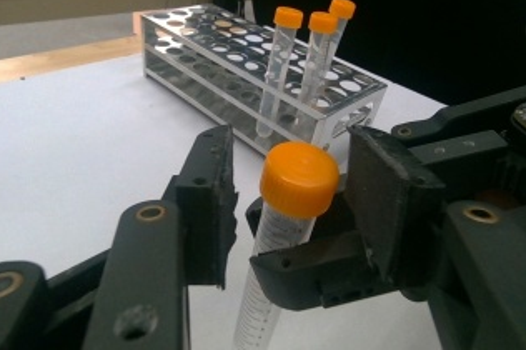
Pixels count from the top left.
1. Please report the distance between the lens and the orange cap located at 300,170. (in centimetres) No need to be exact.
10 cm
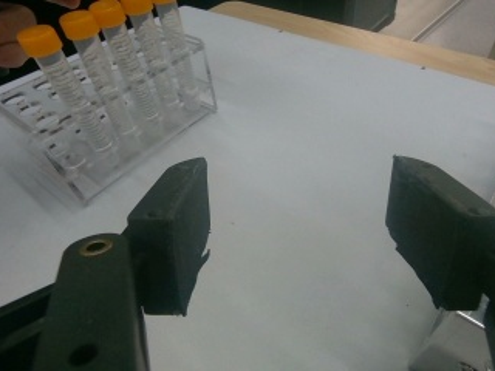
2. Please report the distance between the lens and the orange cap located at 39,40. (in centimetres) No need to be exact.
20 cm
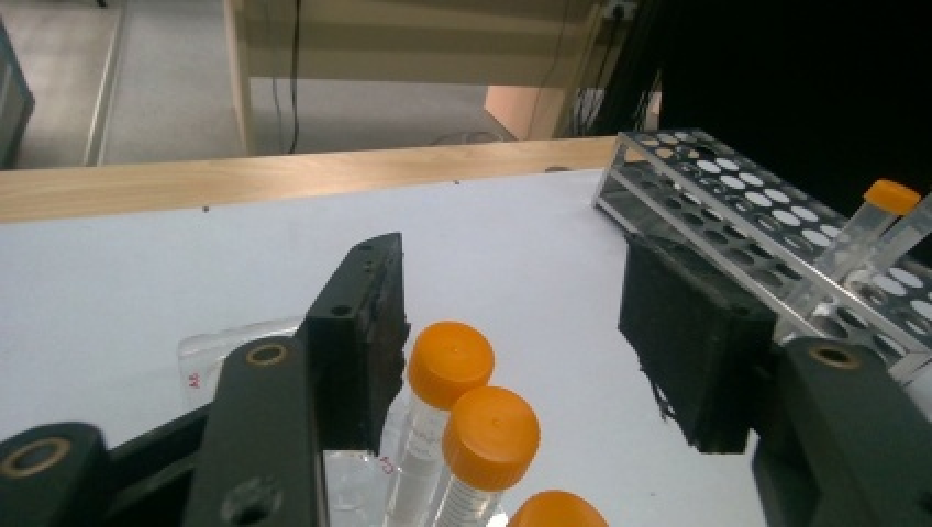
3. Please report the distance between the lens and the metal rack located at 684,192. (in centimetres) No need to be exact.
37 cm
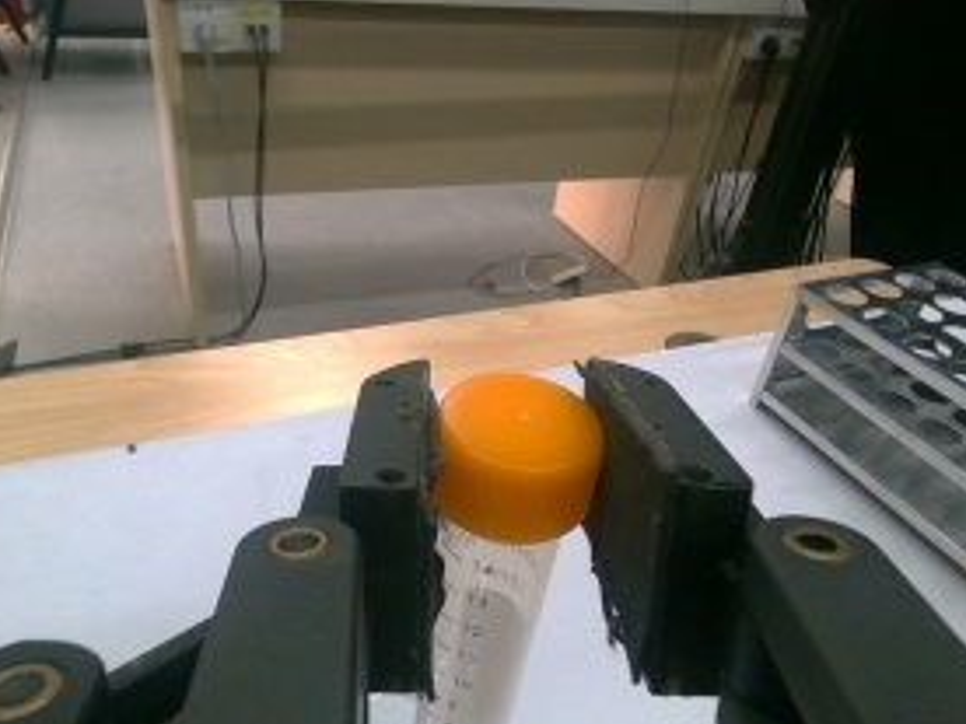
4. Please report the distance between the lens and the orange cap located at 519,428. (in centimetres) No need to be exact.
10 cm
